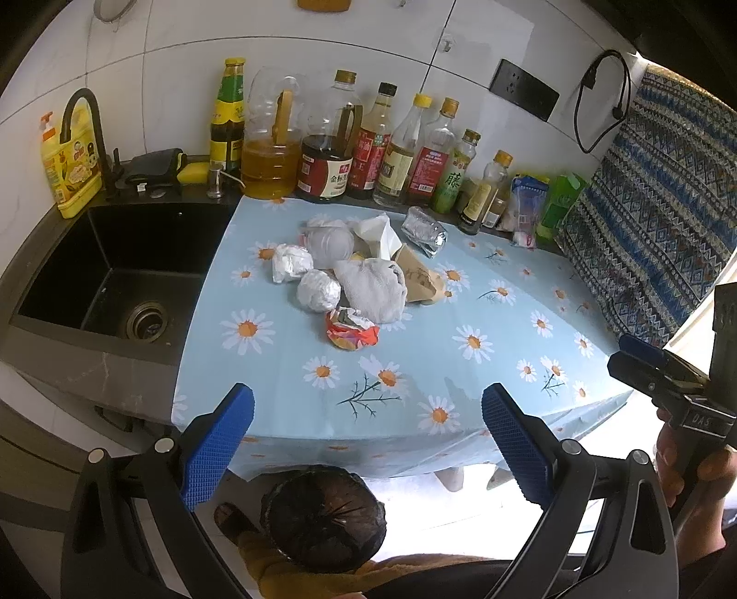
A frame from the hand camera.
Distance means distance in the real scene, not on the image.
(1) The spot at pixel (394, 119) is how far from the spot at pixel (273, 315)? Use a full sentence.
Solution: In the real scene, the spot at pixel (273, 315) and the spot at pixel (394, 119) are separated by 438 mm, point to point.
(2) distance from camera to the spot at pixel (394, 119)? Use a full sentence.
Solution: From the lens, the spot at pixel (394, 119) is about 472 mm away.
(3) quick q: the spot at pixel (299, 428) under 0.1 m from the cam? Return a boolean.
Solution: false
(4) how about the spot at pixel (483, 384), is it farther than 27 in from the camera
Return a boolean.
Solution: false
